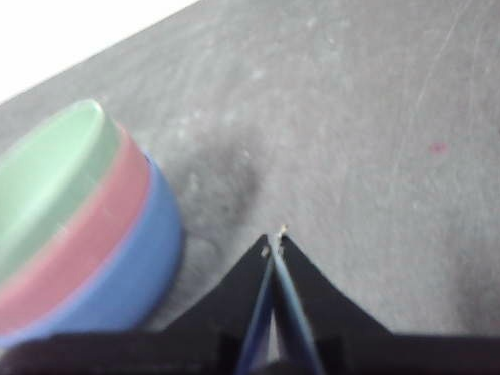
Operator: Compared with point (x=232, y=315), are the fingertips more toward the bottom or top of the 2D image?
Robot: top
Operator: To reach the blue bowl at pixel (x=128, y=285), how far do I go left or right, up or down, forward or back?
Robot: left: 85 millimetres, down: 95 millimetres, forward: 107 millimetres
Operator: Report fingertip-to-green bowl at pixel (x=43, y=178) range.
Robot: 274 millimetres
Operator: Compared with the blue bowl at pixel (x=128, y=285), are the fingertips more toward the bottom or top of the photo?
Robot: top
